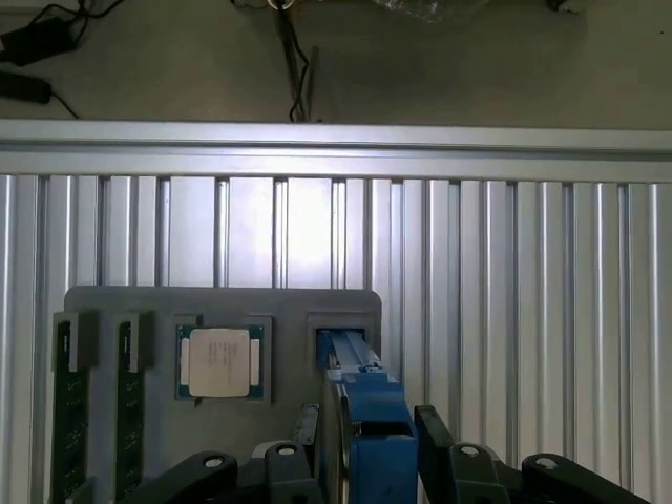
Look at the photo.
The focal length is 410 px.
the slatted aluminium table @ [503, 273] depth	28.5 cm
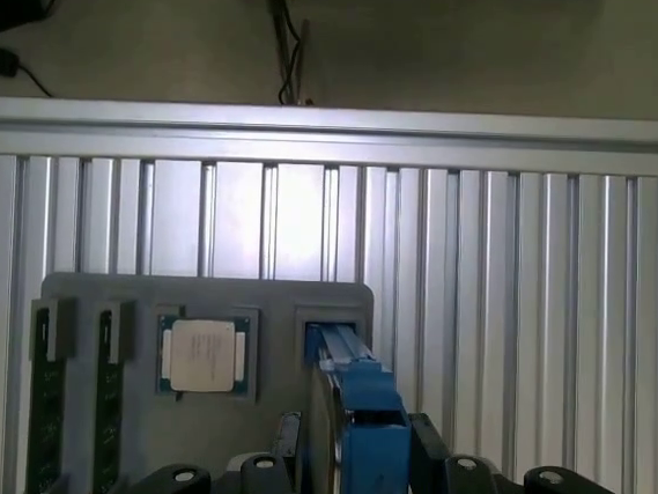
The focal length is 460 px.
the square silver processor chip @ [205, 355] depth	26.2 cm
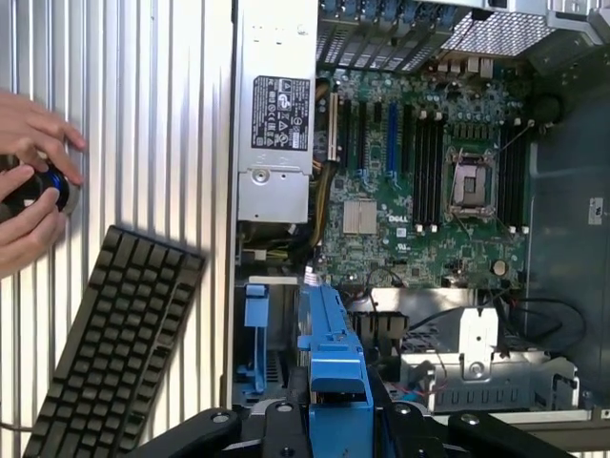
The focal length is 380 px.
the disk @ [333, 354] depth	11.9 cm
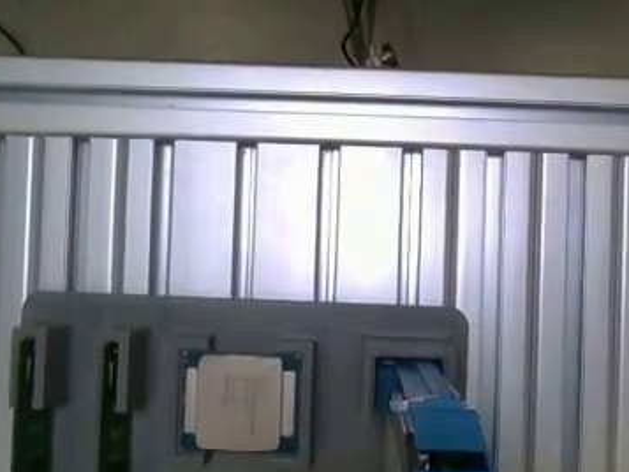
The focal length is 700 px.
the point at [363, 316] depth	32.3 cm
